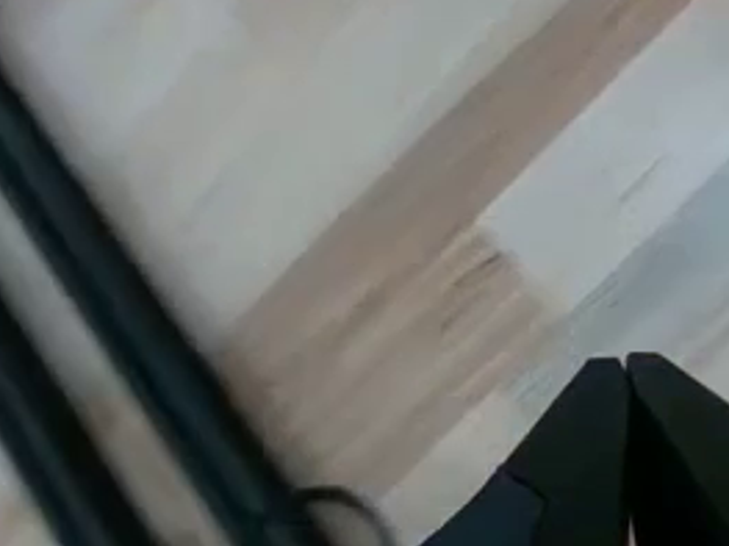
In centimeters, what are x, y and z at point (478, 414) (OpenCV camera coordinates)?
(3.6, 4.4, 28.1)

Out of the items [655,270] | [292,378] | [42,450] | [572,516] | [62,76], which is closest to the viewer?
[572,516]

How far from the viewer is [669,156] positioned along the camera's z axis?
0.844ft

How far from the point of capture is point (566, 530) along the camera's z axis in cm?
6.3

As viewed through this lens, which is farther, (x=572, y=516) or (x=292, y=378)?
(x=292, y=378)

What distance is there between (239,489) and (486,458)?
7.9 cm

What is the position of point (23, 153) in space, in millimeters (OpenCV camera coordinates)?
(-124, -45, 362)

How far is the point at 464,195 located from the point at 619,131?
0.054 meters

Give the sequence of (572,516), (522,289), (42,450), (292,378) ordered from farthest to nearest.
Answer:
(42,450)
(292,378)
(522,289)
(572,516)

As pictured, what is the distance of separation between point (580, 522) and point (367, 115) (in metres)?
0.257

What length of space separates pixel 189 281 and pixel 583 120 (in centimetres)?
15.4

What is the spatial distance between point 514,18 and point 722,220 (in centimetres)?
9.6

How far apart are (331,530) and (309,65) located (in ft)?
0.522

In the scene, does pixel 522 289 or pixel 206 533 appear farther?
pixel 206 533

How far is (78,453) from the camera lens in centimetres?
34.2

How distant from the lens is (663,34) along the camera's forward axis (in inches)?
10.28

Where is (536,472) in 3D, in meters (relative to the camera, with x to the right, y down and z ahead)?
(0.014, 0.016, 0.073)

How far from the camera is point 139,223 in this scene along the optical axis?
1.161 feet

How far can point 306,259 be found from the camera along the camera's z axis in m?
0.317

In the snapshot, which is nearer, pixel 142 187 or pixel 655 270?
pixel 655 270

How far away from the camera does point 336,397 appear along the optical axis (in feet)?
1.005

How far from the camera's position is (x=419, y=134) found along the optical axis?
0.983ft

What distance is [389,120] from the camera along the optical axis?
306 mm
